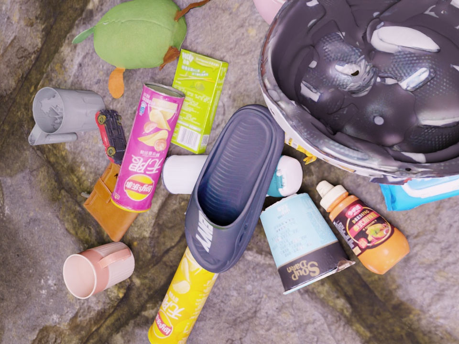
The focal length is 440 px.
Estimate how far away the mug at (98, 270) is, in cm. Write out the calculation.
Edges: (64, 283), (131, 251)
True span across the view ≈ 13.9 cm
Span in pixels = √((131 - 64)² + (283 - 251)²) = 74 px
Distance = focal length × true span / span in pixels = 440 × 13.9 / 74 = 82.6 cm
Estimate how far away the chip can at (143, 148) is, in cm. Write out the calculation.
Edges: (165, 85), (128, 211)
True span across the view ≈ 21.9 cm
Span in pixels = √((165 - 128)² + (211 - 85)²) = 131 px
Distance = focal length × true span / span in pixels = 440 × 21.9 / 131 = 73.6 cm
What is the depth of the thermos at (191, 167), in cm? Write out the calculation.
Edges: (161, 175), (302, 176)
True span across the view ≈ 22.2 cm
Span in pixels = √((302 - 161)² + (176 - 175)²) = 141 px
Distance = focal length × true span / span in pixels = 440 × 22.2 / 141 = 69.3 cm
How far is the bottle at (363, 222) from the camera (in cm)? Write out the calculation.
Edges: (318, 183), (397, 262)
True span across the view ≈ 15.5 cm
Span in pixels = √((397 - 318)² + (262 - 183)²) = 112 px
Distance = focal length × true span / span in pixels = 440 × 15.5 / 112 = 60.9 cm
